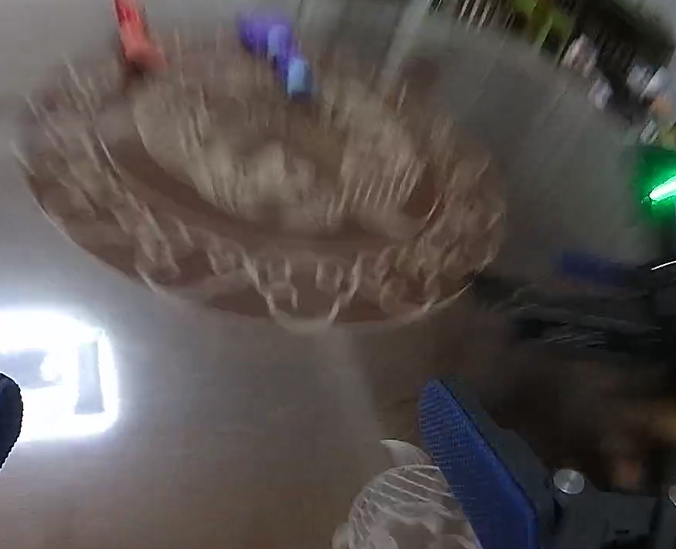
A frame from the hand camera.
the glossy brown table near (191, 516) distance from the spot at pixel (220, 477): 19 mm
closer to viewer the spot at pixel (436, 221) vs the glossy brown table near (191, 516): The glossy brown table near (191, 516)
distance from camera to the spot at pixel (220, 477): 163 mm
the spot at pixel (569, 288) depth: 314 mm
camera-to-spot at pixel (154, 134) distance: 265 mm
